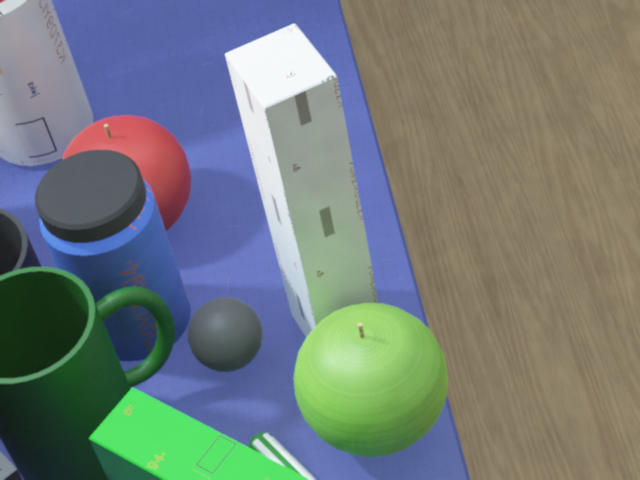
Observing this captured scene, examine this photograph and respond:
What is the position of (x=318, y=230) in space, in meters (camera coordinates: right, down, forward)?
(-0.001, -0.005, 0.742)

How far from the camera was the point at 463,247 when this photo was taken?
195.6 centimetres

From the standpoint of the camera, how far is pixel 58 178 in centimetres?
78.2

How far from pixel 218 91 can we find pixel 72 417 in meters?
0.323

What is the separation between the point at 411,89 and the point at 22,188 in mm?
1280

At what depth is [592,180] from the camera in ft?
6.571

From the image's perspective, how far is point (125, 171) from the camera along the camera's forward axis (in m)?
0.778

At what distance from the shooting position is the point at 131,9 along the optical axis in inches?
42.02

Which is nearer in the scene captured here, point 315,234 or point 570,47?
point 315,234

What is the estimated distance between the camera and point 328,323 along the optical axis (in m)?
0.756

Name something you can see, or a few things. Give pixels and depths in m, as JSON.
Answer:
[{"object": "ball", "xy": [225, 334], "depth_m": 0.802}, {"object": "box", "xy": [304, 173], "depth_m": 0.710}]

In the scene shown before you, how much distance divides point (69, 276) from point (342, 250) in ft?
0.472

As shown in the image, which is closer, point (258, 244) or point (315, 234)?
point (315, 234)

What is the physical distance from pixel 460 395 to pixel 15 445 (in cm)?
109.3

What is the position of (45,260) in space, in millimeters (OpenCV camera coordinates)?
(-174, 13, 912)

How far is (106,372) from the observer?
751 millimetres

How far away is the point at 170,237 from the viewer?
2.983 ft

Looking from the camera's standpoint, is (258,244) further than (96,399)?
Yes
